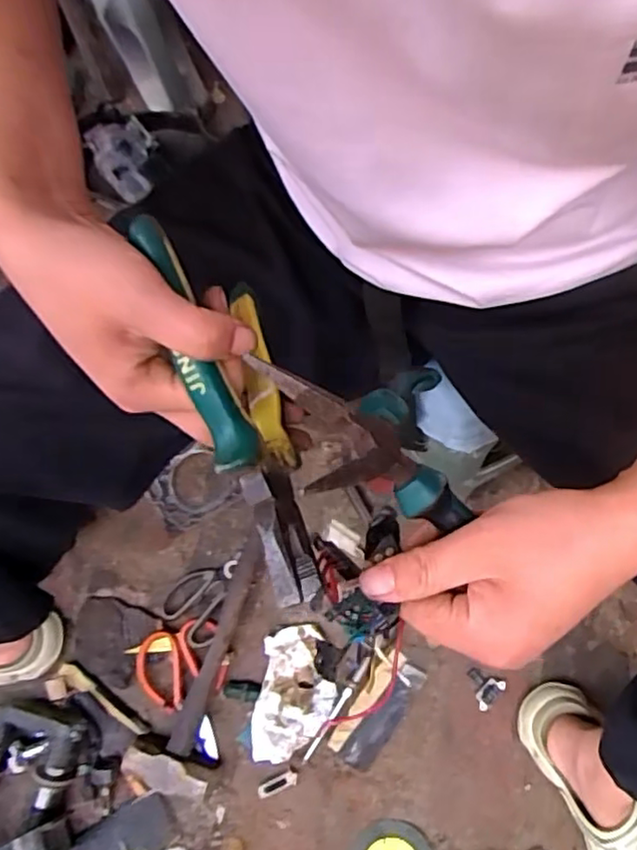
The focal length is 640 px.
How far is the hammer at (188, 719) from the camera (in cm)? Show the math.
Edges: (262, 547), (127, 784)
Actual size across the view ≈ 33.1 cm
Size in the image = √((262 - 127)² + (784 - 547)²) = 273 px
Distance = focal length × actual size / size in the image = 640 × 33.1 / 273 = 77.6 cm
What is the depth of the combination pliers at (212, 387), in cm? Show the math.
Edges: (157, 221), (297, 606)
Actual size across the view ≈ 20.3 cm
Size in the image = √((297 - 157)² + (606 - 221)²) = 410 px
Distance = focal length × actual size / size in the image = 640 × 20.3 / 410 = 31.7 cm
